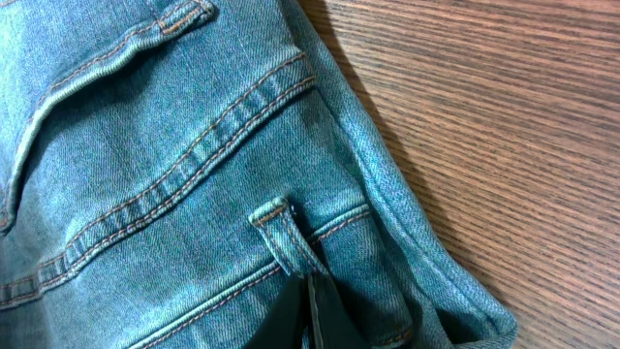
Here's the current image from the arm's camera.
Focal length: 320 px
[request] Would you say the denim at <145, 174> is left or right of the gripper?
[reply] Compared with the jaws, the denim at <145, 174> is off to the left.
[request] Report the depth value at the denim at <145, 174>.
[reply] The camera depth at the denim at <145, 174> is 11.9 cm.
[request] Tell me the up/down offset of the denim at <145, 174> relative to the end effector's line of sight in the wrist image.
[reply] The up/down move of the end effector in its own frame that lines it up with the denim at <145, 174> is 2.1 cm up.
